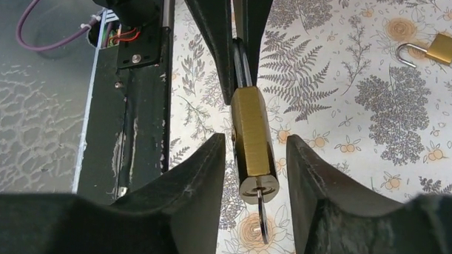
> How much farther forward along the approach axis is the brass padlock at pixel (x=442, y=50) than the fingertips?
0.23 metres
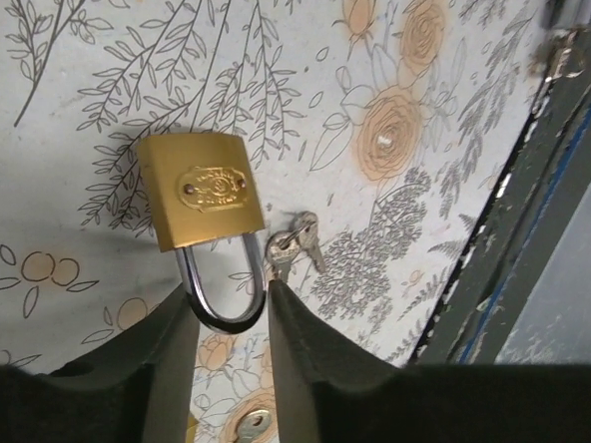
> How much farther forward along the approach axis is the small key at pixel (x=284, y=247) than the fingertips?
0.02 metres
